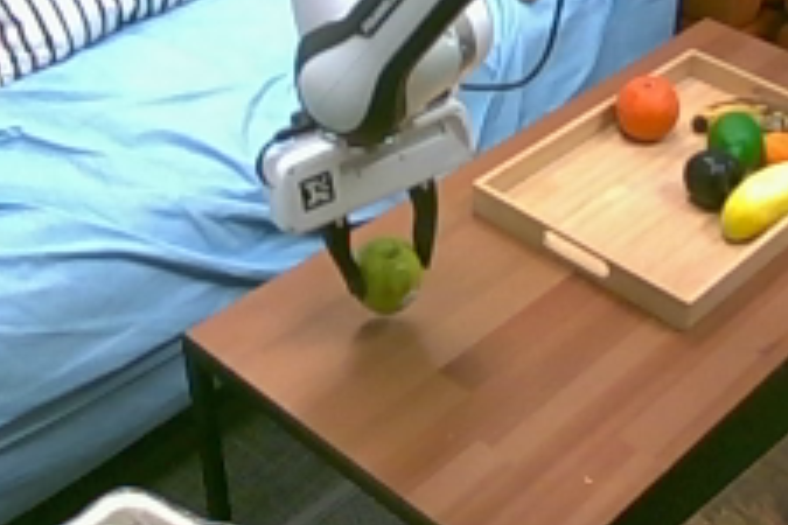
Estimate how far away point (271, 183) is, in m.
1.212
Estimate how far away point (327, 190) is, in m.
1.228
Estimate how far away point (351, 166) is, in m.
1.235
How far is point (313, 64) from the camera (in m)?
1.059
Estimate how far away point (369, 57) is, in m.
1.030
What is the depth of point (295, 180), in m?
1.206
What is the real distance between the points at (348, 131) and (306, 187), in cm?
16.3
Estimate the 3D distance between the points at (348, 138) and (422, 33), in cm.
11.8
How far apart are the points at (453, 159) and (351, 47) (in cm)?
27.5
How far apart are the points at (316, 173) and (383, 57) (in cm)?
21.9
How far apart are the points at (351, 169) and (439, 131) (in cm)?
9.2
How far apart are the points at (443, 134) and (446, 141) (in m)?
0.007
